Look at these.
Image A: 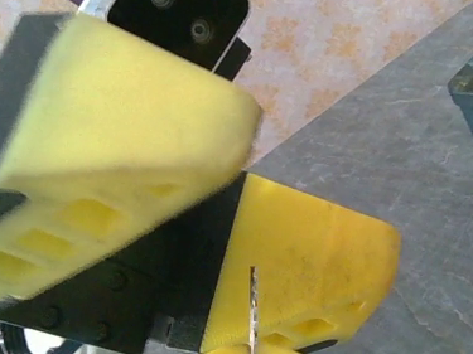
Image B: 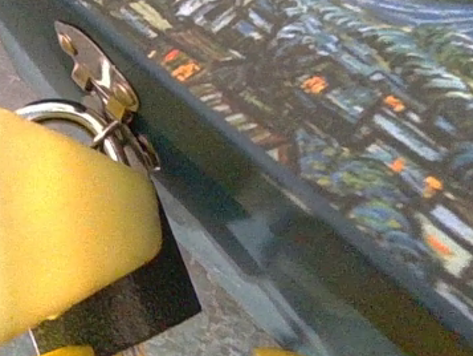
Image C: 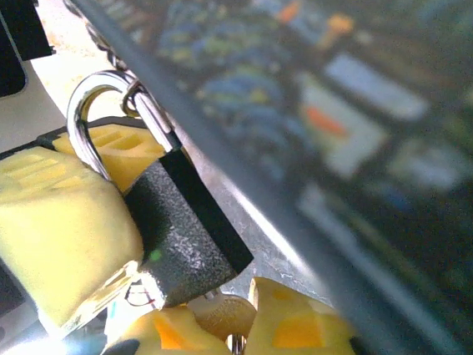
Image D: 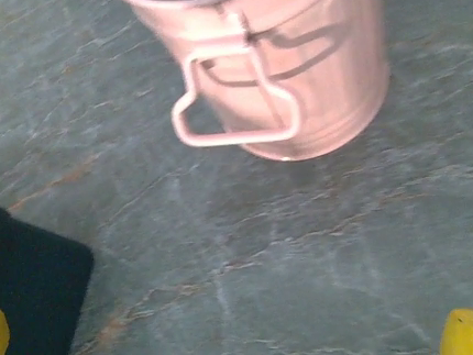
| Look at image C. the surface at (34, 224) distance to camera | 6.6 centimeters |
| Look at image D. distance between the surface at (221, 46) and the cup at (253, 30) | 1.2 centimeters |
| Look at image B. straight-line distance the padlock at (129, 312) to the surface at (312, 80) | 5.4 centimeters |
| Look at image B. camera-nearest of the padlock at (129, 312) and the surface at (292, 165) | The surface at (292, 165) |
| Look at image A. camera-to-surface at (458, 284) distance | 33.4 centimeters |
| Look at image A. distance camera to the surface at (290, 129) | 72.9 centimeters |
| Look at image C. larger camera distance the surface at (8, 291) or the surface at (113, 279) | The surface at (8, 291) |
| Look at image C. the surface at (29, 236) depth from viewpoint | 6.7 centimeters |
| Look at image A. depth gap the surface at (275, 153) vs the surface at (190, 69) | 55.0 centimeters |
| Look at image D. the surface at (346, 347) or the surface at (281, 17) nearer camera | The surface at (281, 17) |
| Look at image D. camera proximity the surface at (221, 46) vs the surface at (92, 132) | The surface at (221, 46) |
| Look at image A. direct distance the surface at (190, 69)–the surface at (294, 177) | 49.0 centimeters |
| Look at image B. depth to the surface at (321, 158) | 6.6 centimeters |
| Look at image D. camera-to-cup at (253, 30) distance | 12.7 centimeters |
